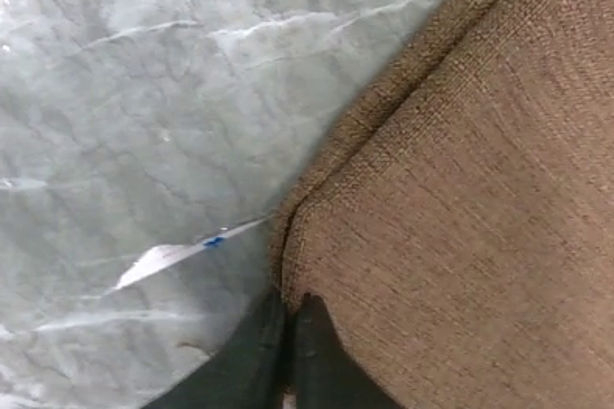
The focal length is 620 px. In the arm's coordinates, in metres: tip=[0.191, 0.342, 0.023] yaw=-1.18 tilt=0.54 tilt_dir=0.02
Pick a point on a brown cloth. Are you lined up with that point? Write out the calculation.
Brown cloth: at (546, 222)
Going straight down, the gripper lands at: (287, 295)
Error right in the picture ≈ 0.067 m
Error up in the picture ≈ 0.017 m
Picture right, in the arm's axes = (cos(yaw), sin(yaw)) = (cos(-1.18), sin(-1.18)) = (0.381, -0.925)
Picture up, in the arm's axes = (-sin(yaw), cos(yaw)) = (0.925, 0.381)
Move = error right × picture right + error up × picture up = 0.067 × (0.381, -0.925) + 0.017 × (0.925, 0.381) = (0.041, -0.055) m
New position = tip + move = (0.191, 0.342) + (0.041, -0.055) = (0.232, 0.287) m
Distance to move = √(0.041² + (-0.055)²) = 0.069 m
Lined up (within 0.02 m)? 0.069 ≥ 0.02, so no
